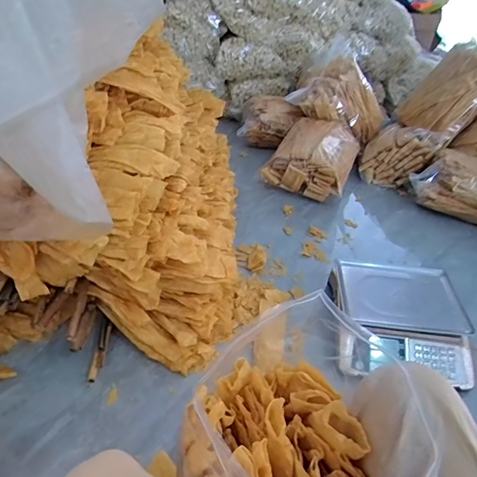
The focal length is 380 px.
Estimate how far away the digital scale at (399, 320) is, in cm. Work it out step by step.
Edge pixels: (325, 290), (473, 368)
Physical size ≈ 44.8 cm
Size in pixels = √((473 − 325)² + (368 − 290)²) = 167 px
Distance from the camera = focal length × physical size ÷ size in pixels = 380 × 44.8 ÷ 167 = 101.9 cm
